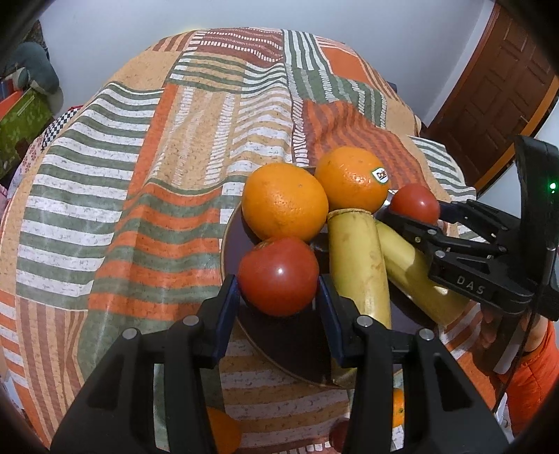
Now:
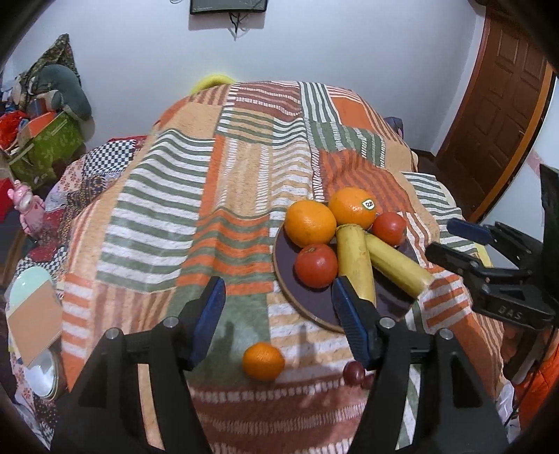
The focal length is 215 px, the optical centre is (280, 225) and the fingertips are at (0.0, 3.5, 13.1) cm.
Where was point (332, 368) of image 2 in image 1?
[314, 431]
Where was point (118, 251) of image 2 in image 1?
[32, 254]
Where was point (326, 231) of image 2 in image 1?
[310, 219]
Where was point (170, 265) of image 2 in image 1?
[88, 271]
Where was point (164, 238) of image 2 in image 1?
[82, 230]
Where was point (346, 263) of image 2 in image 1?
[345, 281]
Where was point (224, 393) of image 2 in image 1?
out of view
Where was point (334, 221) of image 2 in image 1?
[325, 202]
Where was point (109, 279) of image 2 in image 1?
[28, 293]
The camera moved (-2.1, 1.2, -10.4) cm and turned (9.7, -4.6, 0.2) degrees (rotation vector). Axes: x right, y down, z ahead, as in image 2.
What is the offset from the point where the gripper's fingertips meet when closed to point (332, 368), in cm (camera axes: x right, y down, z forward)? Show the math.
Match in image 1: (314, 431)
Lens distortion: too large to triangulate
Depth ≈ 17.1 cm
Right of the camera ≈ 5.1 cm
Down from the camera ≈ 14.0 cm
Offset = (right, down, depth) − fingertips = (5.1, 14.0, 17.1) − (0.0, 3.5, 13.1) = (5.1, 10.5, 4.0) cm
If I closed now, would that point be between the fingertips? no
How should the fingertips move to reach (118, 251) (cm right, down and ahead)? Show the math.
Match in image 1: (32, 254)
Lens distortion: too large to triangulate
Depth ≈ 20.7 cm
Right of the camera ≈ -19.9 cm
Down from the camera ≈ 3.2 cm
Offset = (right, down, depth) − fingertips = (-19.9, 3.2, 20.7) − (0.0, 3.5, 13.1) = (-19.9, -0.3, 7.6) cm
If I closed now, would that point be between the fingertips? no
